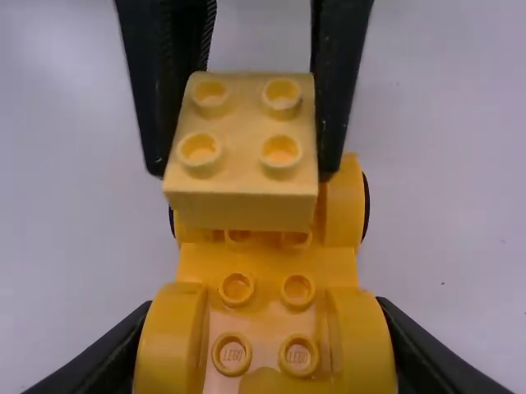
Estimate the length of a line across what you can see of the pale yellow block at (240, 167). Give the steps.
Physical span ≈ 3.9 cm
Opposite edges: (239, 229), (244, 72)
Span in pixels = √((244 − 239)² + (229 − 72)²) = 157 px
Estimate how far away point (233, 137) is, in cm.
7.2
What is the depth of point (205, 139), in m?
0.069
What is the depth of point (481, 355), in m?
0.104
